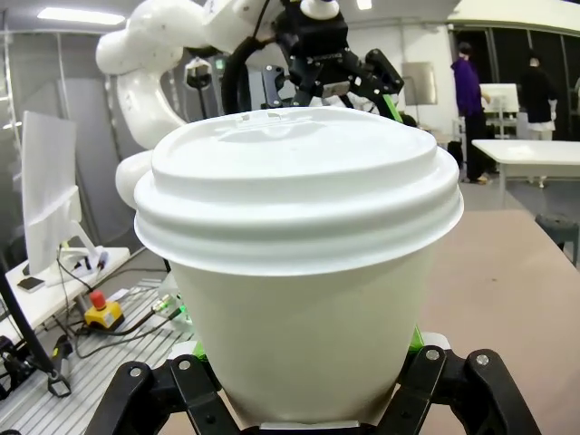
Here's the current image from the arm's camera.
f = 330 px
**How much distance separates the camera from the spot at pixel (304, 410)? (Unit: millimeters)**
86 mm

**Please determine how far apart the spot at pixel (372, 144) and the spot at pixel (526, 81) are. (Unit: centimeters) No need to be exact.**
439 cm

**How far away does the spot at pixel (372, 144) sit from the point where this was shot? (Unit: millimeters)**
71 mm

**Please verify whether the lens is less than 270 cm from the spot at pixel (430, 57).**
No

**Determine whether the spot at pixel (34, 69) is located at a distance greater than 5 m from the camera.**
No

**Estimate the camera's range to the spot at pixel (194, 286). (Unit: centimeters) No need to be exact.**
7 cm

